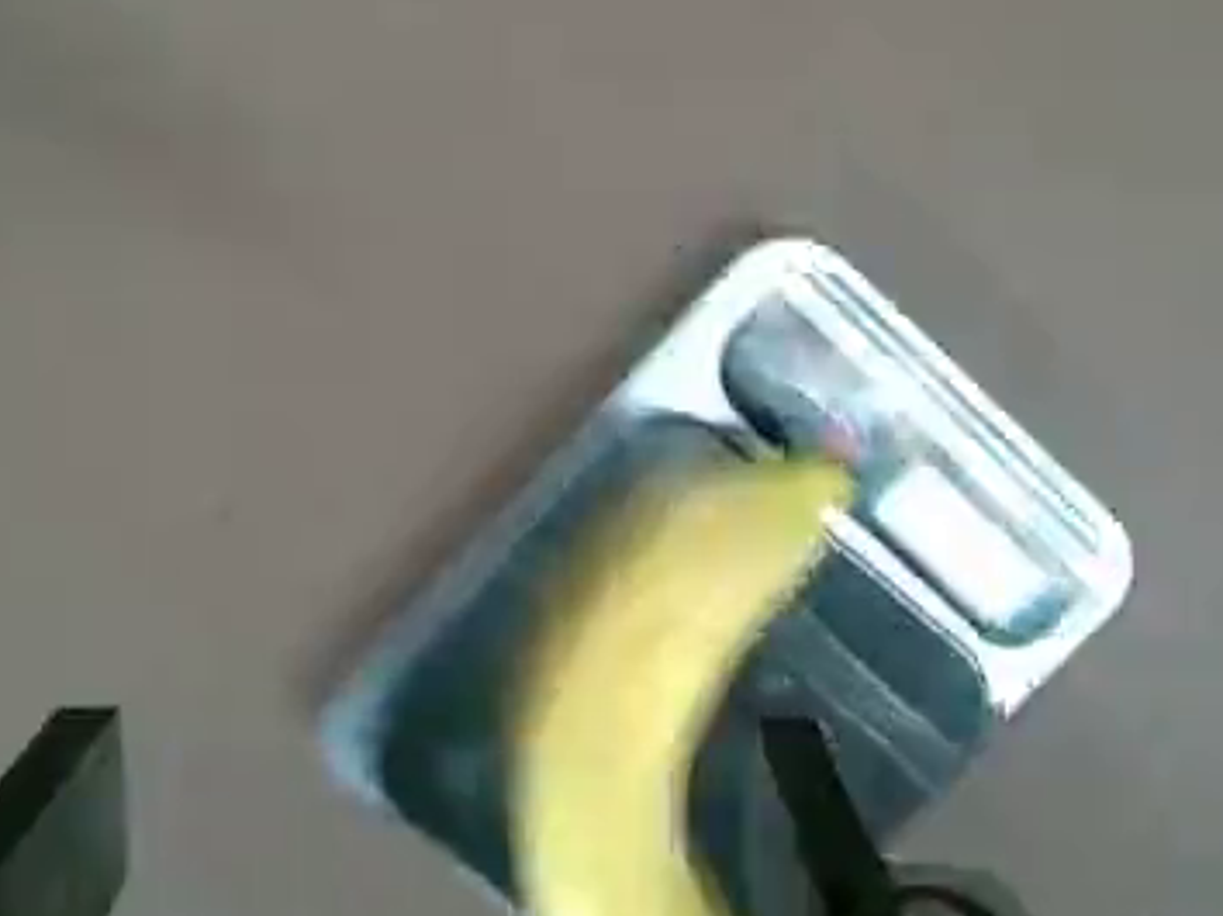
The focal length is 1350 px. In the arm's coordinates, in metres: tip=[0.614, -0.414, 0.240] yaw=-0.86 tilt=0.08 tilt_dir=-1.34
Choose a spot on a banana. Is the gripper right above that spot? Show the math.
Banana: pixel (709, 544)
Spot straight below the gripper: (441, 355)
Offset right in the image ≈ 0.071 m
Offset up in the image ≈ -0.041 m
Image right, in the arm's axes = (cos(yaw), sin(yaw)) = (cos(-0.86), sin(-0.86)) = (0.652, -0.758)
Image up, in the arm's axes = (-sin(yaw), cos(yaw)) = (0.758, 0.652)
Move = offset right · image right + offset up · image up = 0.071 · (0.652, -0.758) + (-0.041) · (0.758, 0.652) = (0.015, -0.081) m
New position = tip + move = (0.614, -0.414) + (0.015, -0.081) = (0.629, -0.495) m
Distance to move = √(0.015² + (-0.081)²) = 0.082 m
Lined up (within 0.02 m)? 0.082 ≥ 0.02, so no
